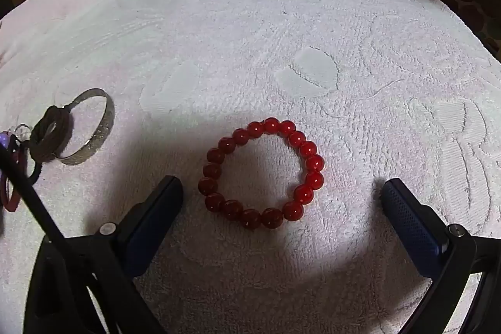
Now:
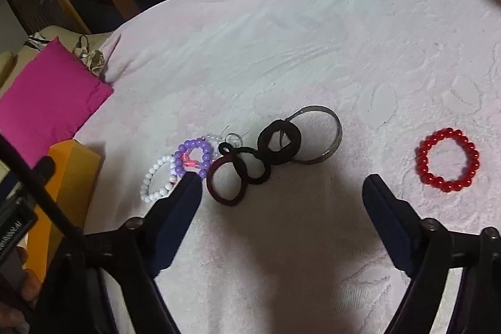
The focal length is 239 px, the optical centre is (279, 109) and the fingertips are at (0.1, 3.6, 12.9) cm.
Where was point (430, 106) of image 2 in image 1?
[250, 87]
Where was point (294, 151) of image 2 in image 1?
[56, 145]
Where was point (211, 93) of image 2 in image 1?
[32, 81]
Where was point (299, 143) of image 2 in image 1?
[68, 136]
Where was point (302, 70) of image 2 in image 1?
[105, 49]
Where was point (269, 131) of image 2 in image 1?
[45, 122]
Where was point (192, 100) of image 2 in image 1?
[19, 90]
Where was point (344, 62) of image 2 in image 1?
[153, 37]
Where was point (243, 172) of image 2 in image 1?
[21, 169]
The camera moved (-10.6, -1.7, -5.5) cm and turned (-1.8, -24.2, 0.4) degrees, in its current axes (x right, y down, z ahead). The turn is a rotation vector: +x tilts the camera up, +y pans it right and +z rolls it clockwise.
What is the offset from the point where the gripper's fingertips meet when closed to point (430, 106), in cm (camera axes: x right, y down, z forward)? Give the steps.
Match in image 1: (250, 87)
Lens distortion: too large to triangulate
Estimated depth ≈ 20.3 cm
Right of the camera ≈ 14.9 cm
Down from the camera ≈ -0.3 cm
From the fingertips = (right, down, depth) − fingertips = (14.9, -0.3, 20.3) − (0.1, 3.6, 12.9) = (14.8, -3.9, 7.4) cm
Between the fingers? no
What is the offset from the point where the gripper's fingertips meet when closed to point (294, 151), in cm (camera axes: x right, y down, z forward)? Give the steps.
Match in image 1: (56, 145)
Lens distortion: too large to triangulate
Estimated depth ≈ 21.6 cm
Right of the camera = (x − centre x) × depth ÷ focal length = (294 − 279) × 21.6 ÷ 239 = 1.4 cm
Down from the camera = (y − centre y) × depth ÷ focal length = (151 − 109) × 21.6 ÷ 239 = 3.8 cm
From the fingertips = (right, down, depth) − fingertips = (1.4, 3.8, 21.6) − (0.1, 3.6, 12.9) = (1.3, 0.2, 8.7) cm
Between the fingers? no
